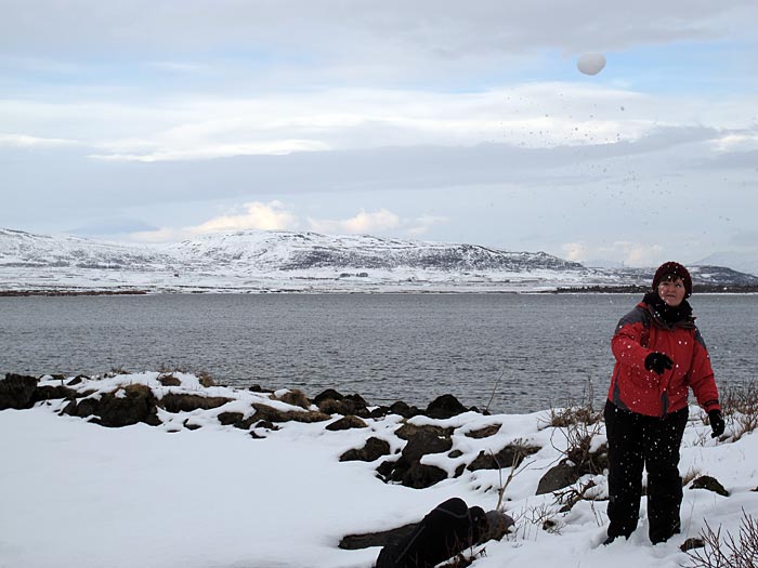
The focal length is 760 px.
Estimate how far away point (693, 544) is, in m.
5.254
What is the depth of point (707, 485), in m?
6.426
